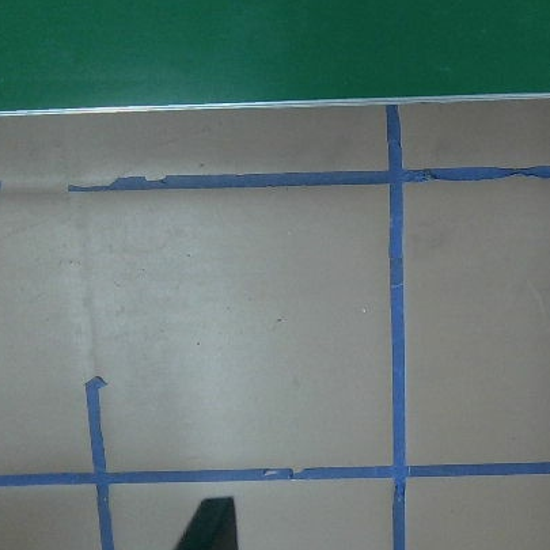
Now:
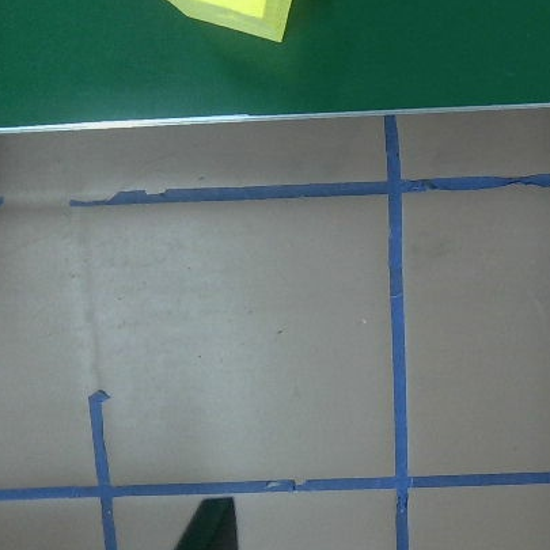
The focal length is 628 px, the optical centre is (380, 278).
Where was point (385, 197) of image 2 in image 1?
[386, 186]
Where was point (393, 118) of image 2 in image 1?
[395, 108]
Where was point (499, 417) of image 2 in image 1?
[496, 408]
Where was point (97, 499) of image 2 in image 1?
[93, 485]
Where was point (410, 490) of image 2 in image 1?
[408, 480]
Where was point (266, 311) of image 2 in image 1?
[266, 299]
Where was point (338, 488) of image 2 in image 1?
[335, 477]
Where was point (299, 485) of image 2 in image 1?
[297, 473]
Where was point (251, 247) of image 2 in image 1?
[251, 235]
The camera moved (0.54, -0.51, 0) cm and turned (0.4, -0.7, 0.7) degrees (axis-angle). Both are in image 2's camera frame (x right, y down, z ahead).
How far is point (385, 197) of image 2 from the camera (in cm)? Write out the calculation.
Match in image 1: (386, 186)
Lens distortion: small
Corrected for the turn = (386, 186) rotated by (-0.4, 0.7, -0.7) degrees = (393, 190)
Shift in x = 393 - 385 = 8 px, too small to triangulate
Estimated depth ≈ 48.3 cm
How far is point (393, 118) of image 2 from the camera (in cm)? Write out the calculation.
Match in image 1: (395, 108)
Lens distortion: small
Corrected for the turn = (395, 108) rotated by (-0.4, 0.7, -0.7) degrees = (401, 112)
Shift in x = 401 - 393 = 8 px, too small to triangulate
Estimated depth ≈ 47.4 cm
